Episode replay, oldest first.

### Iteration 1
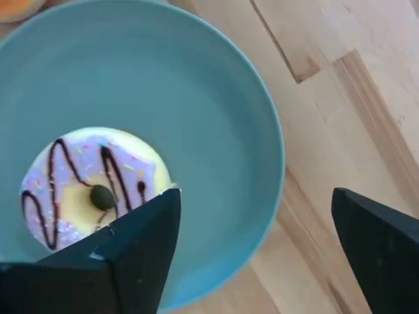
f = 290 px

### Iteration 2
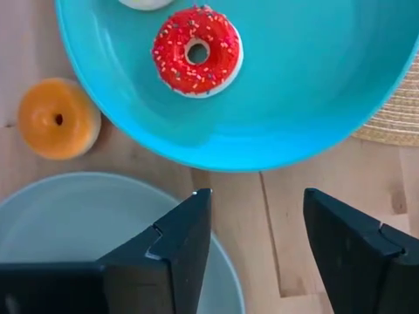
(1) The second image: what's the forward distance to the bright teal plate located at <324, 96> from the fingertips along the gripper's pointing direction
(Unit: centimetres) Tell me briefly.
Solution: Around 7.7 centimeters forward.
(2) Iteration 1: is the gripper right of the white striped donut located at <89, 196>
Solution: yes
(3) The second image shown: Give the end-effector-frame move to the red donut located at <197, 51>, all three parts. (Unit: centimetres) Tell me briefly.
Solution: 3.3 centimeters left, 5.5 centimeters up and 7.7 centimeters forward, gripper frame.
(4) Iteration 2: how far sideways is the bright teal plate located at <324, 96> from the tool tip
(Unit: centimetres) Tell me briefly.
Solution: Best guess: 4.3 centimeters right.
